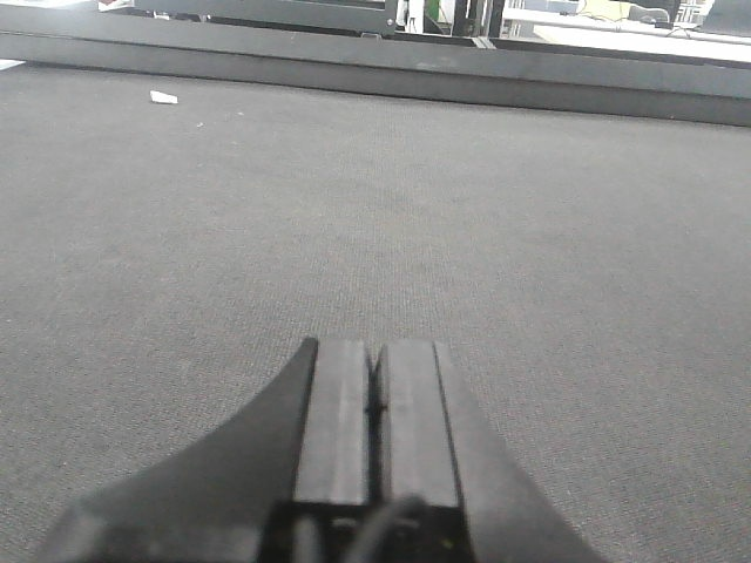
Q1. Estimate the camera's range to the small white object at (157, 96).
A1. 77.7 cm

